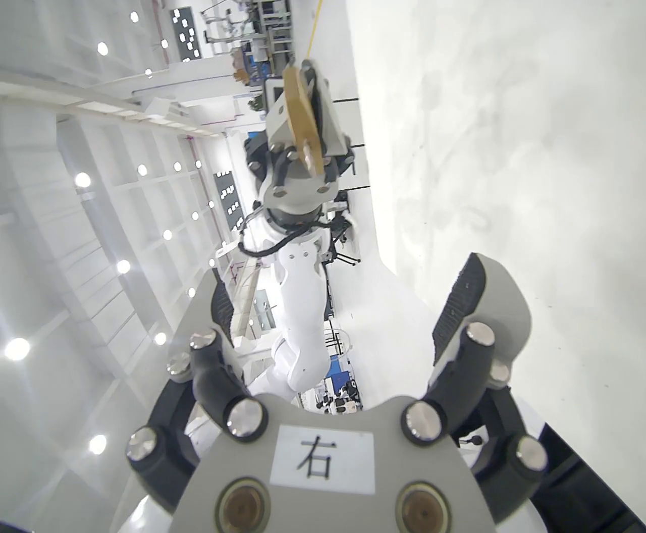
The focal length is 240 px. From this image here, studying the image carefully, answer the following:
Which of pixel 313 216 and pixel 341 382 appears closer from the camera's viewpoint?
pixel 313 216

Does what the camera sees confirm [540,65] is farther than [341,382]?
No

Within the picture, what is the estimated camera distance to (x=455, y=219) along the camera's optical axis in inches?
12.29

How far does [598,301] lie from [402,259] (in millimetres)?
348

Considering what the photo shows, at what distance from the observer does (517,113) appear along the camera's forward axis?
0.632 ft

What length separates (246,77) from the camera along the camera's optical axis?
18.018 feet

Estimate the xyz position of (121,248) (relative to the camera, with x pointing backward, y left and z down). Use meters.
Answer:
(-4.251, 3.902, -0.129)

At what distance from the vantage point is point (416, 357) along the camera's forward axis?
2268 mm

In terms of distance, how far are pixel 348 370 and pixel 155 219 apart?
5.749 m

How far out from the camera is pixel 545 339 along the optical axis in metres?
0.228

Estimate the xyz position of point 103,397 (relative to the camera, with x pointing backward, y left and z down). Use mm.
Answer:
(-3819, 3976, 2478)

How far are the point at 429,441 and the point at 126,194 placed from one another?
240.75 inches

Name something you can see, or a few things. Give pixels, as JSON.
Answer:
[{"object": "lock", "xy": [300, 116]}]

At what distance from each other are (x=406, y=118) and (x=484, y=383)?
1.247 ft

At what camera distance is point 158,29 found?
17.128 ft

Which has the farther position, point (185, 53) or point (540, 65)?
point (185, 53)

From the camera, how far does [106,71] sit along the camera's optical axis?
4.292 metres

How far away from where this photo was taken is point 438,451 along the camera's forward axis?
0.066m
